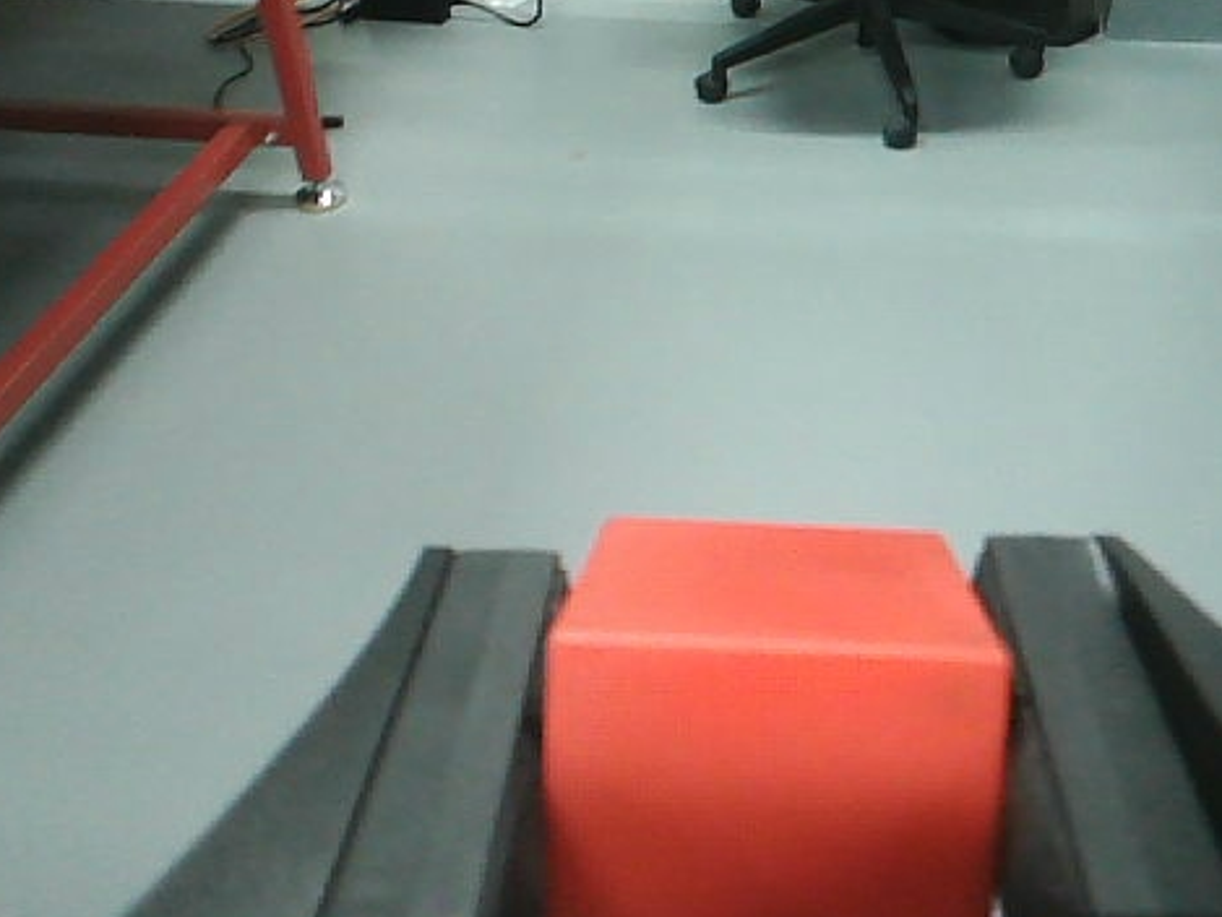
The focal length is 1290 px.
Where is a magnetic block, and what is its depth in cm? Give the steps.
Location: (777, 725)
Opposite edges: (545, 732), (1009, 732)
Size in the image = 1009 − 545 = 464 px
True size ≈ 3.3 cm
Distance = focal length × true size / size in the image = 1290 × 3.3 / 464 = 9.2 cm
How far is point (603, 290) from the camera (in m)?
1.85
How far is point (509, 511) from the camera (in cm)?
149.2
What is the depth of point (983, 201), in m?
2.04
